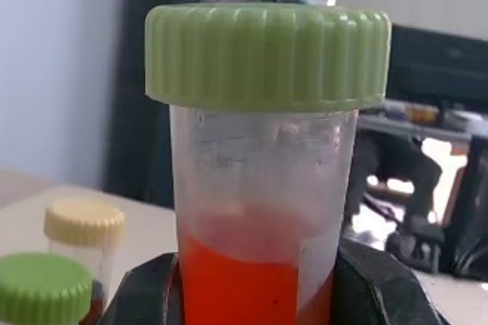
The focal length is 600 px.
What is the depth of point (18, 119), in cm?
91.1
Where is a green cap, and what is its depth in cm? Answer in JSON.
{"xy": [215, 57], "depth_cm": 7.2}
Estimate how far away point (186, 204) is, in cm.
8.5
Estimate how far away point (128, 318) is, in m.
0.08
